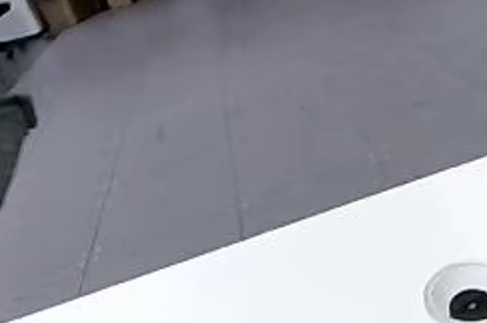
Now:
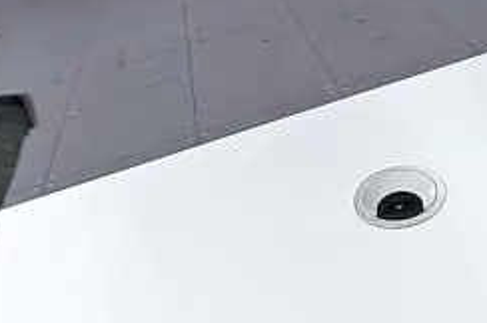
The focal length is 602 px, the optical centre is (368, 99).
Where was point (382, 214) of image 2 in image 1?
[455, 313]
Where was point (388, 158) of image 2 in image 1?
[454, 252]
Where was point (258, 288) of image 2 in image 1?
out of view
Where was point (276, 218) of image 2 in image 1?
[345, 318]
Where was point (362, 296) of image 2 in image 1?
out of view
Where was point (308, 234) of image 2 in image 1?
out of view
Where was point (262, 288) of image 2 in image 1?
out of view
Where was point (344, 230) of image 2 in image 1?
out of view
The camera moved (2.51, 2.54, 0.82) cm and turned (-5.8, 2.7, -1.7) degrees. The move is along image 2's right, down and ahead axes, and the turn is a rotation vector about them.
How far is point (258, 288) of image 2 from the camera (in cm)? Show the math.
In image 1: out of view, so can't triangulate
Depth: about 38.0 cm
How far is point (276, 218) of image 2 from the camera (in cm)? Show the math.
In image 1: (345, 318)
Lens distortion: small
Without the rotation = (345, 318) rotated by (5.8, -2.7, 1.7) degrees = (312, 251)
Shift in x = 312 - 276 = 36 px
Pixels from centre = 312 - 368 = -56 px
Depth = (focal length * move right - pixels from centre * move ahead) / shift = (602 * 2.51 - (-56) * 0.82) / 36 = (1511.02 - (-45.92)) / 36 = 1556.94 / 36 = 43.2 cm
